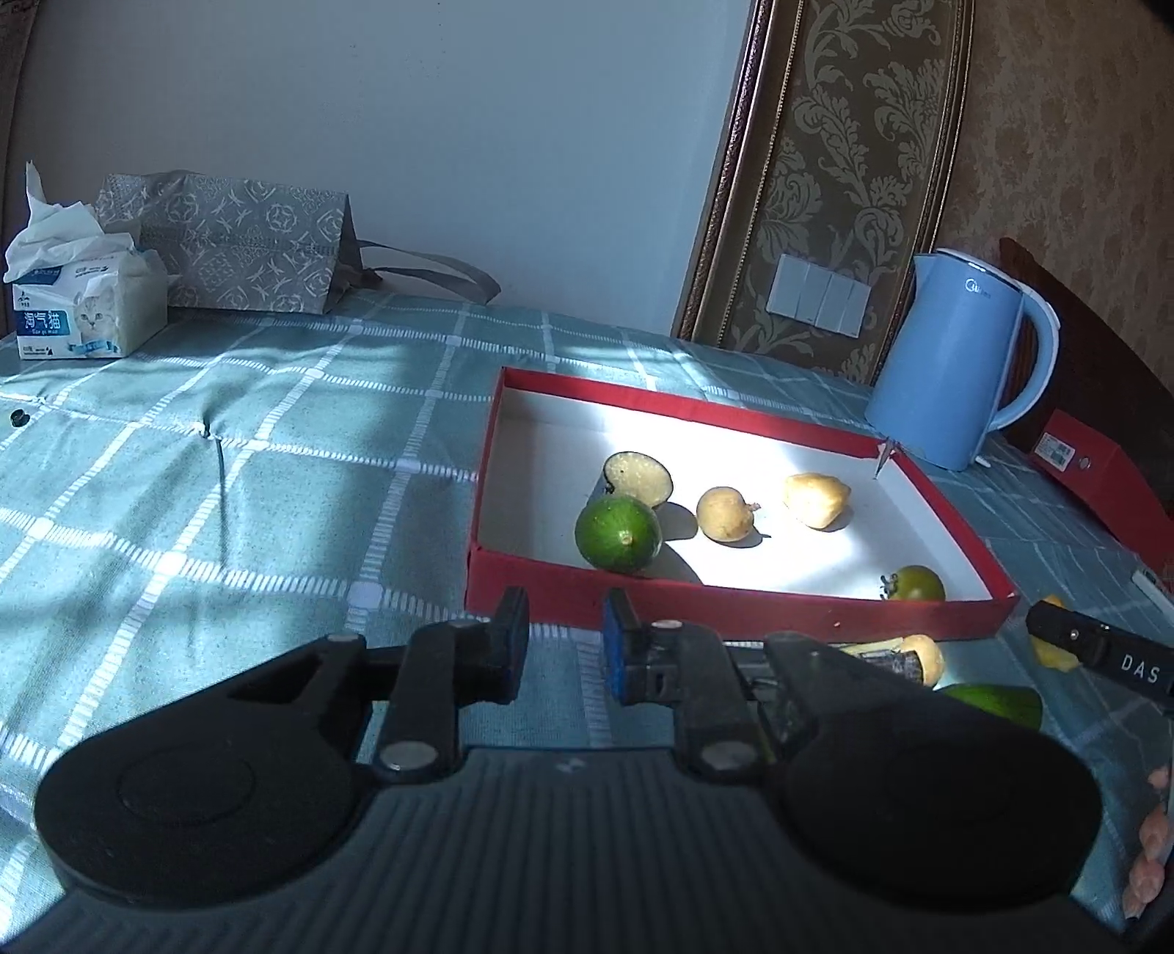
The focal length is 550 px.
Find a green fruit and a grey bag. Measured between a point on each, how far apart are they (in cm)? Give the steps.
Green fruit: at (617, 531), depth ≈ 18.5 cm
Grey bag: at (242, 243), depth ≈ 41.9 cm
Gap across the image ≈ 40.1 cm
Depth gap = 41.9 − 18.5 = 23.4 cm
Straight-line distance = √(gap across the image² + depth gap²) = √(40.1² + 23.4²) = 46.4 cm
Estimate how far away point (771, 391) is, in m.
0.58
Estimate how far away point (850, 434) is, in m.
0.40
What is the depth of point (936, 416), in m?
0.50
